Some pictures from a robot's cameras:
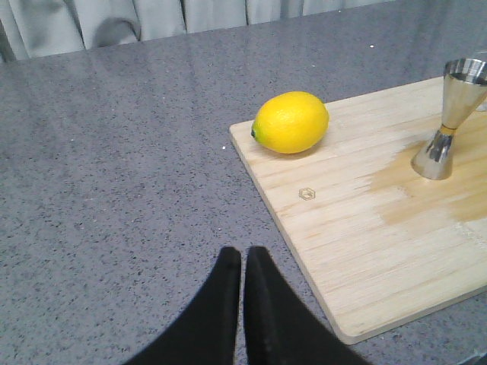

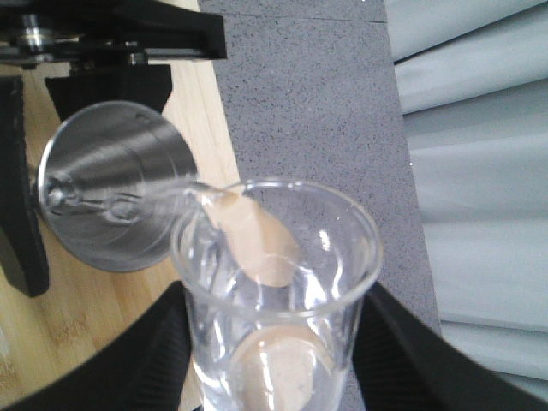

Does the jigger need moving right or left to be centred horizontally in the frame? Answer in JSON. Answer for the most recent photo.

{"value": "right"}

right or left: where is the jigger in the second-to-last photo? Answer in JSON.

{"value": "right"}

